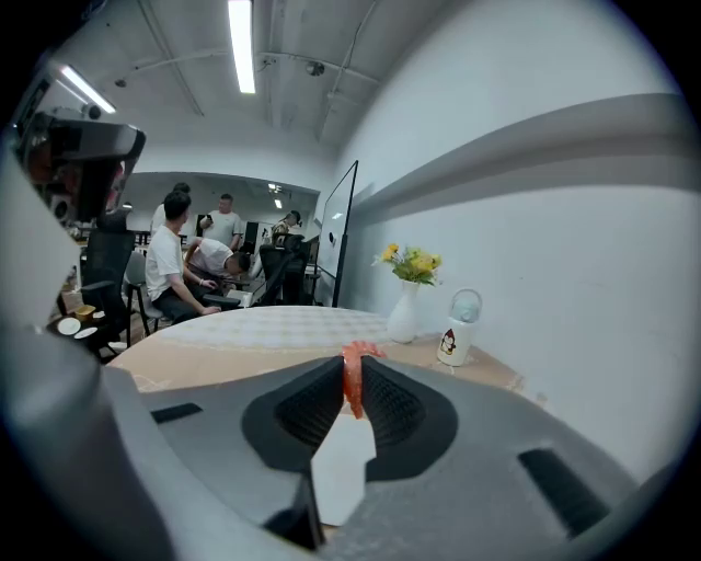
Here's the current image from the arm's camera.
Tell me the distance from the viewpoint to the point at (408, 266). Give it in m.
0.5 metres
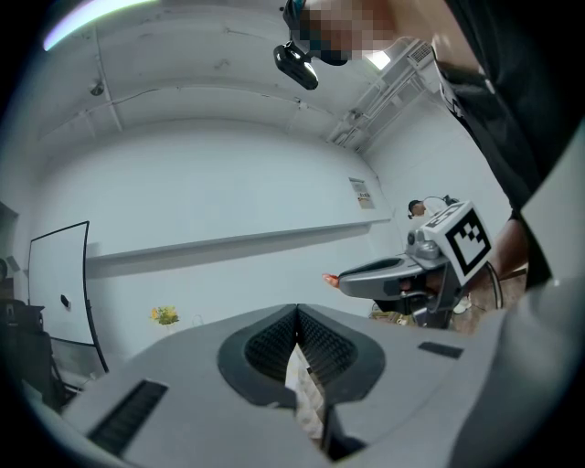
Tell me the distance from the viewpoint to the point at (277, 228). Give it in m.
1.2 metres
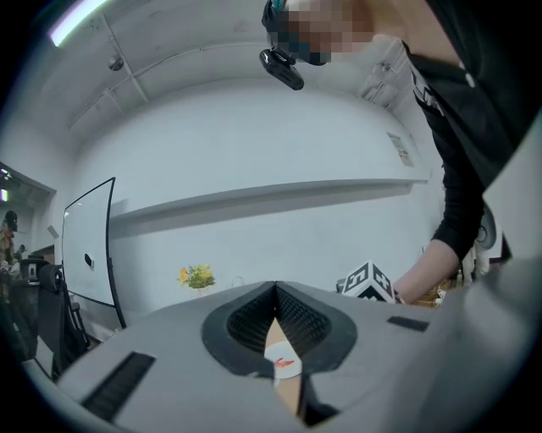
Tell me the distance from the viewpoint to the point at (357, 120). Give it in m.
1.2 metres
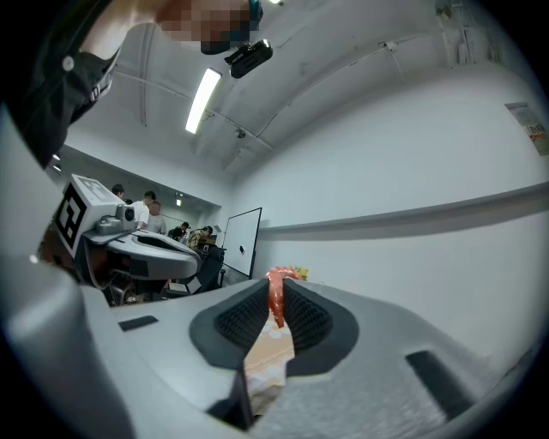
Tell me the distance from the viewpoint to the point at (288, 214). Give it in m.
1.5 metres
